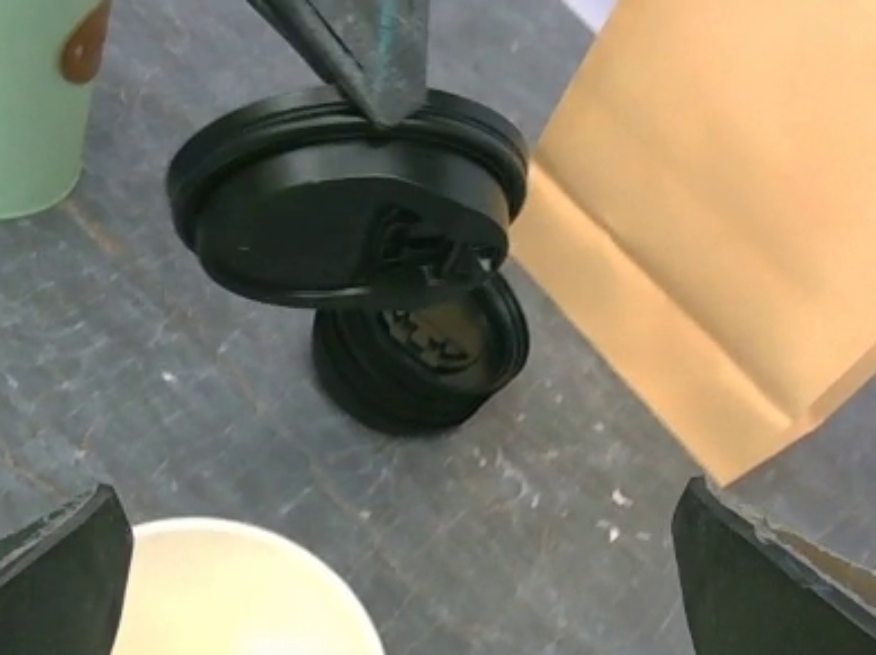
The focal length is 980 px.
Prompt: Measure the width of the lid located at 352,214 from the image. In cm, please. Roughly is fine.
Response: 8 cm

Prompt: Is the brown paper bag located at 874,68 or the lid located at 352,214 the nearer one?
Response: the lid

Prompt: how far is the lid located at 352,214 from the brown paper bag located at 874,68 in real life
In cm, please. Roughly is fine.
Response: 31 cm

